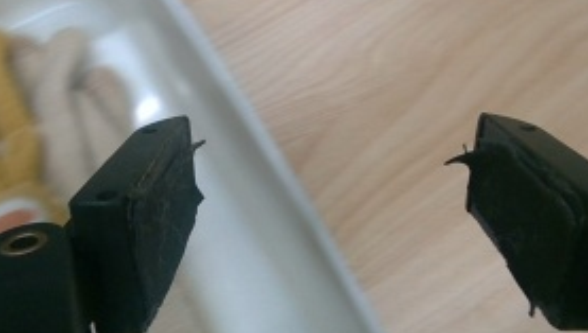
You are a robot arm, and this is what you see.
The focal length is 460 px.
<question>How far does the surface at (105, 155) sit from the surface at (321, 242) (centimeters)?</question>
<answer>Around 11.7 centimeters.</answer>
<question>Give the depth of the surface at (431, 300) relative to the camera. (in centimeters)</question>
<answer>It's about 23.8 centimeters away.</answer>
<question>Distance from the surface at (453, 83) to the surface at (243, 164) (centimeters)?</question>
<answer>My estimate is 13.1 centimeters.</answer>
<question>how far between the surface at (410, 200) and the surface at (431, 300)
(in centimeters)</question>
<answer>My estimate is 5.3 centimeters.</answer>
